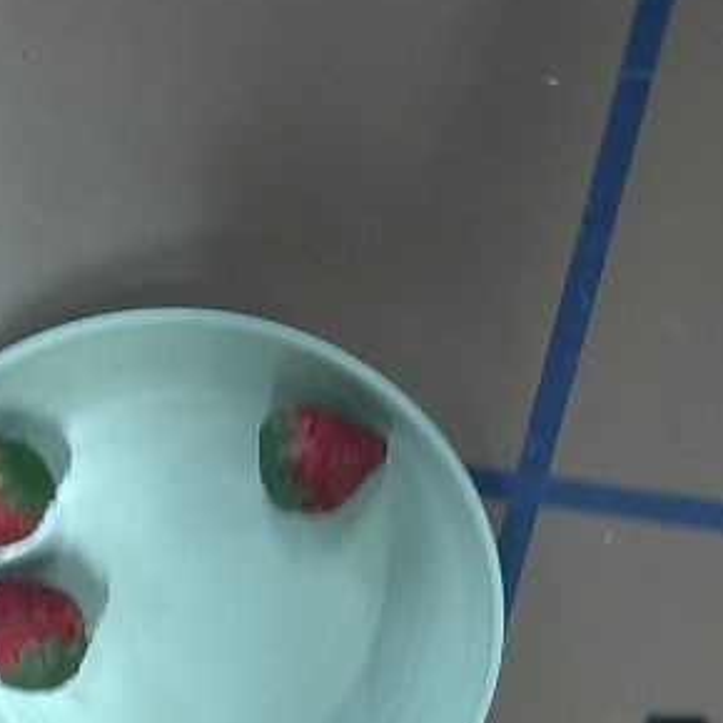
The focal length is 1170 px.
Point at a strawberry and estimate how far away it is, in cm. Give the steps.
Pixel: (317, 457)
Opposite edges: (260, 459), (382, 459)
Apparent span = 382 - 260 = 122 px
Physical span ≈ 3.5 cm
Depth = focal length × physical span / apparent span = 1170 × 3.5 / 122 = 33.6 cm
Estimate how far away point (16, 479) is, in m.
0.327
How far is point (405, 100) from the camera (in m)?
0.320
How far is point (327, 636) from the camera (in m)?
0.368
